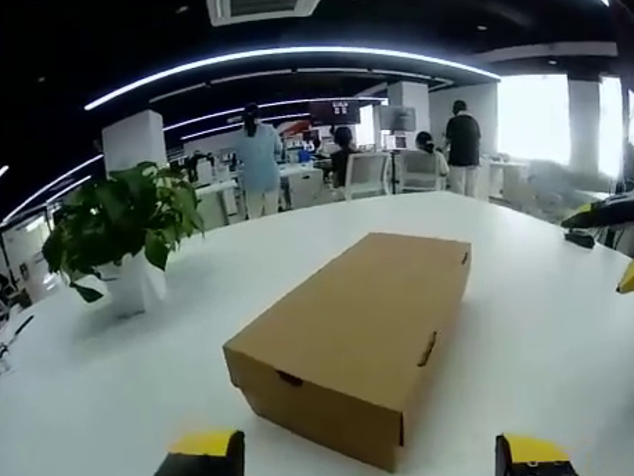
1. The surface at (451, 186) — depth, in m? Round it.
3.3 m
2. How far does the camera sit from the surface at (245, 198), in m? Round it.
2.9 m
3. What's the z-distance of the surface at (382, 93) from the camera, in m? Round it.
6.0 m
4. How far back from the lens is the surface at (302, 407), in m? Round it.
0.2 m
